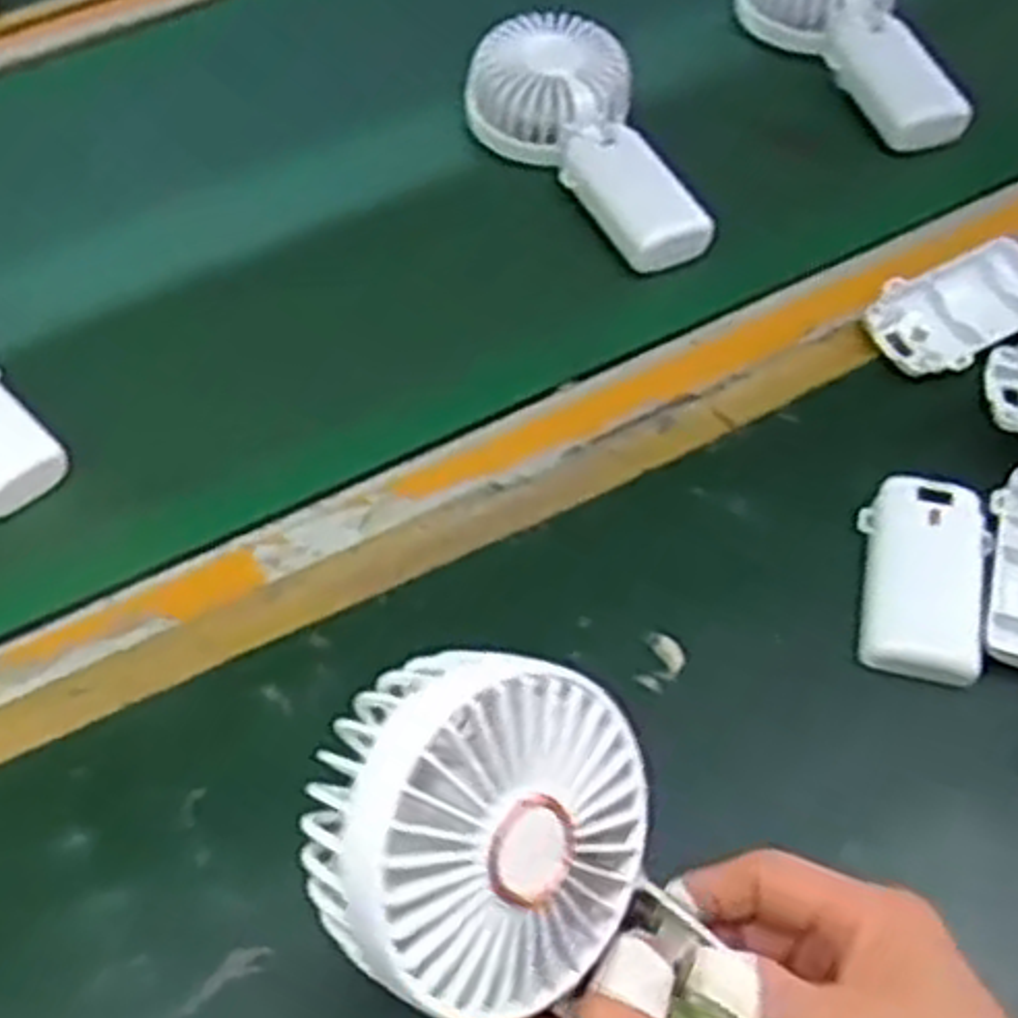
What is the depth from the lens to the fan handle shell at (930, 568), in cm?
53.9
